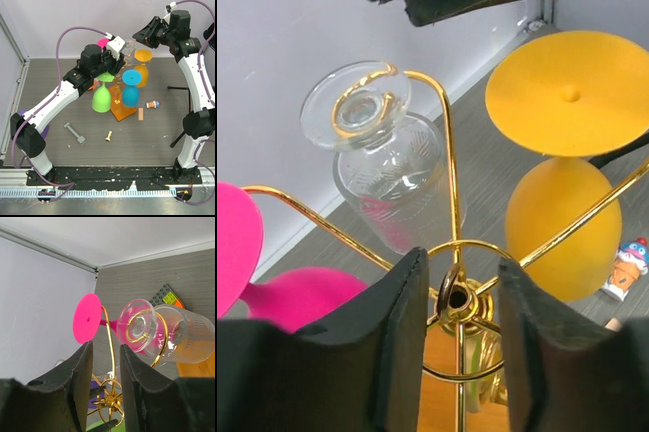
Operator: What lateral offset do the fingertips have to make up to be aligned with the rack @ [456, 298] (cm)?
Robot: left: 0.3 centimetres
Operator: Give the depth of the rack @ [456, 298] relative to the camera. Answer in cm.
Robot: 15.3 centimetres
